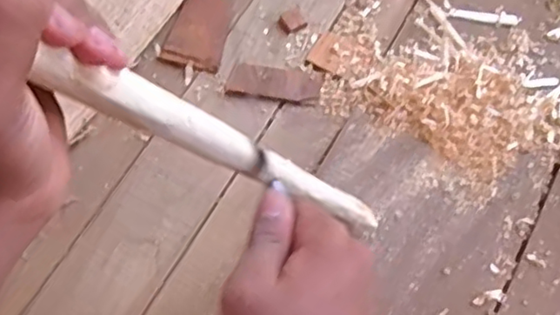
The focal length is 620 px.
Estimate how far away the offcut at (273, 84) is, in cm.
61.2
